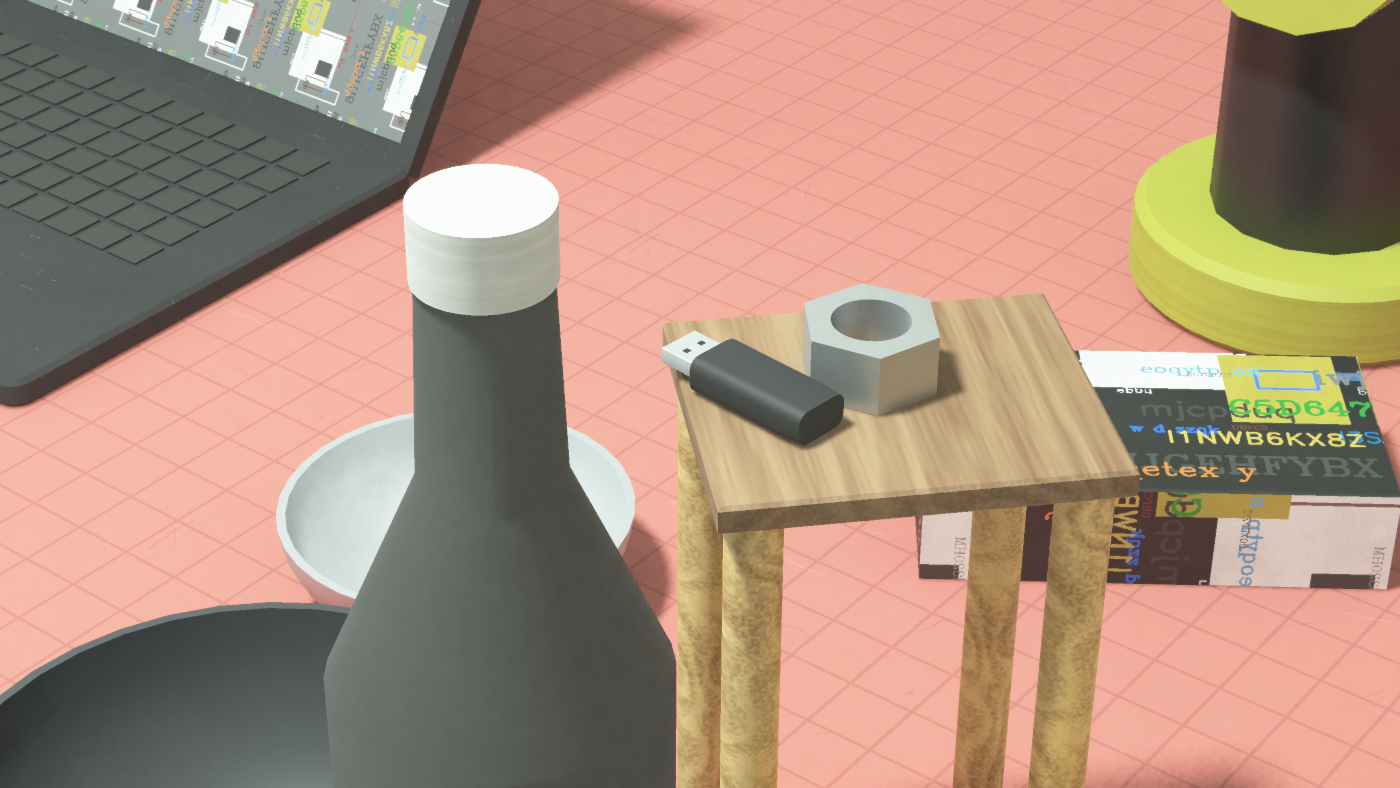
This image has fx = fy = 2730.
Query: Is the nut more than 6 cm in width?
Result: no
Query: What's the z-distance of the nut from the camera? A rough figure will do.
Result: 67 cm
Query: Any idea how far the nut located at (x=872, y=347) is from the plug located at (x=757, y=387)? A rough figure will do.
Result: 3 cm
